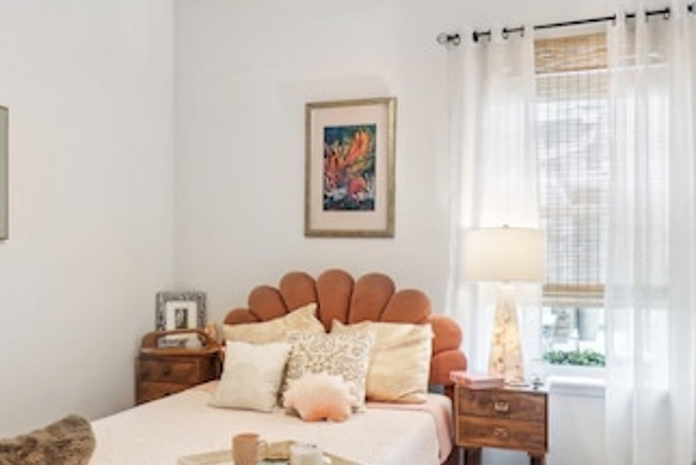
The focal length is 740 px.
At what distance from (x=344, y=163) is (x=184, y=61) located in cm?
132

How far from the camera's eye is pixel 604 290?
12.6 feet

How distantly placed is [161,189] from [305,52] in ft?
4.08

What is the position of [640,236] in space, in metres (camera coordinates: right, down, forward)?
(1.42, 0.03, 3.74)

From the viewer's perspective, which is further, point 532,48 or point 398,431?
point 532,48

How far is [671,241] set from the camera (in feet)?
12.2

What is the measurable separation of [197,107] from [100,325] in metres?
1.56

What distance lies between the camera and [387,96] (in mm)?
4294

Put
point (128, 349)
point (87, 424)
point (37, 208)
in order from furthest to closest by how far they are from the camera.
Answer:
point (128, 349)
point (37, 208)
point (87, 424)

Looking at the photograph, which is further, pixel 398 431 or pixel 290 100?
pixel 290 100

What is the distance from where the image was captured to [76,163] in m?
3.90

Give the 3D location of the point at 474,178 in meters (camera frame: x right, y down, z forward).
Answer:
(0.67, -0.29, 4.04)

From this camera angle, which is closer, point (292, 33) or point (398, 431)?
point (398, 431)

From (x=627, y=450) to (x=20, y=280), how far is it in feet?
10.3

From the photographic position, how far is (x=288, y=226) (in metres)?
4.50

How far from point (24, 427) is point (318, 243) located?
6.31 feet

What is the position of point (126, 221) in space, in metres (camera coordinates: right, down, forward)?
(-1.32, -0.06, 4.28)

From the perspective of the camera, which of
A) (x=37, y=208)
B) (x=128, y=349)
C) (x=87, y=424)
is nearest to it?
(x=87, y=424)

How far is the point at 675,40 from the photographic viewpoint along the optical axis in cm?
375

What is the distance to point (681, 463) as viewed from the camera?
3.62m

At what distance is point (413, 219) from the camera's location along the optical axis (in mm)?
4236

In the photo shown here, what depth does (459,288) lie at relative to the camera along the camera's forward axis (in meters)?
4.08

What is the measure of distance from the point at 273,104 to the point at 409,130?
0.89 metres
